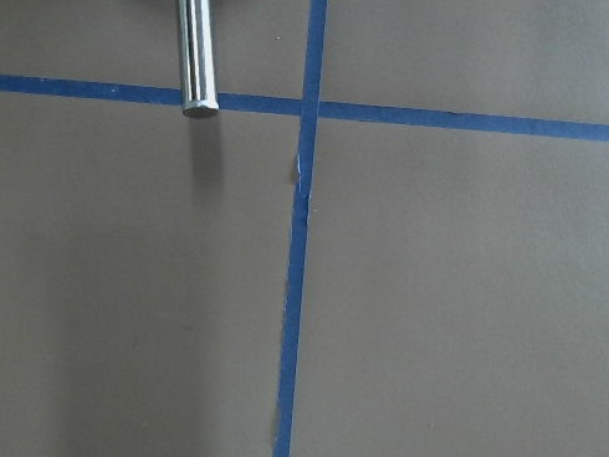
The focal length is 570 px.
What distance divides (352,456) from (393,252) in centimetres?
12.6

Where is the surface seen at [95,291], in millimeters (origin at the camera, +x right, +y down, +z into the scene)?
(-126, 38, 345)

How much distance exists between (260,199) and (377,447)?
167 mm

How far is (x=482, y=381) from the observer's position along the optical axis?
35.3 cm

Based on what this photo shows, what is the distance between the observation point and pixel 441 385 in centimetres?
35.2

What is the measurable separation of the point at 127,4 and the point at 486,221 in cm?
25.6

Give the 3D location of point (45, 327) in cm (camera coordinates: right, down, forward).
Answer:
(-15.5, 5.9, 34.4)

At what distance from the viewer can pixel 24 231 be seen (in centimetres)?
34.3

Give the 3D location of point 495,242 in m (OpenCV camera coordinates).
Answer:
(0.117, 0.009, 0.354)

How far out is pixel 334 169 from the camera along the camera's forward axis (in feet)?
1.148

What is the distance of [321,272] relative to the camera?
0.350m

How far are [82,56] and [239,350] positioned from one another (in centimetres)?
20.1

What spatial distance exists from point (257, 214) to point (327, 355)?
0.096m

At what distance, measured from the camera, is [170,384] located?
0.346 metres

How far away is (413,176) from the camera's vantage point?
0.352 metres

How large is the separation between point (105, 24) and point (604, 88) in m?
0.309

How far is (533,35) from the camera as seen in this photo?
1.163 ft

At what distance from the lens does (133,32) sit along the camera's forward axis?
34.5 centimetres
